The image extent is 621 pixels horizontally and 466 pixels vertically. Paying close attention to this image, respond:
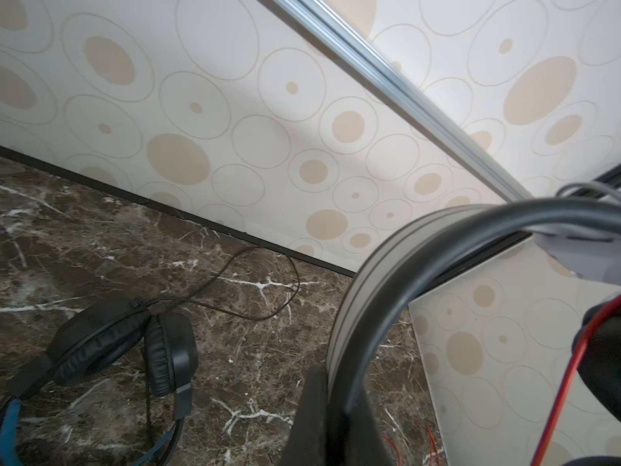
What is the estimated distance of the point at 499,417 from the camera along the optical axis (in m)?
0.580

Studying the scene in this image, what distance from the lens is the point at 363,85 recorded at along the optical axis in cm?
40.2

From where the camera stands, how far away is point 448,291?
782 millimetres

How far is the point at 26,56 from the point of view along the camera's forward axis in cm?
38.0

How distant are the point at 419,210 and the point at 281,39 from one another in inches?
17.23

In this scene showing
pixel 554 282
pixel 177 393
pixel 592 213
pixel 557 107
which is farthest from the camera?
pixel 554 282

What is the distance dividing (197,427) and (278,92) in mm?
482

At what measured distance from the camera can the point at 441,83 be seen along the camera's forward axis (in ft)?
1.290

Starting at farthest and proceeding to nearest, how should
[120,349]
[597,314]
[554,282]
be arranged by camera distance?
[554,282] → [120,349] → [597,314]

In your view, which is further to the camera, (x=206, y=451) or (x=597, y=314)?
(x=206, y=451)

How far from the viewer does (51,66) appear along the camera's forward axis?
38.8 cm

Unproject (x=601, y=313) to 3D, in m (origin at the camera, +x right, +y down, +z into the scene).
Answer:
(0.145, 0.037, 0.118)

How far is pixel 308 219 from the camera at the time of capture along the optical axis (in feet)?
2.061

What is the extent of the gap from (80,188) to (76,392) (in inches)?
12.00

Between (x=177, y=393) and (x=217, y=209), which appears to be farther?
(x=217, y=209)

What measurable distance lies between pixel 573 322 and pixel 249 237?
0.735 m

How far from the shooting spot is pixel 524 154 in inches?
19.06

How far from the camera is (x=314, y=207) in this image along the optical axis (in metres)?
0.600

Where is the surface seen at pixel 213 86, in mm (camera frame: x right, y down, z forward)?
(-144, -207, 408)

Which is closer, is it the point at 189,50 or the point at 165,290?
the point at 189,50

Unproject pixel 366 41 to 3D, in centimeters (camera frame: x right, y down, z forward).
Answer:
(7.6, -23.8, 34.3)

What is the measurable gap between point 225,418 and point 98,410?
0.528ft

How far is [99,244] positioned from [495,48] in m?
0.670
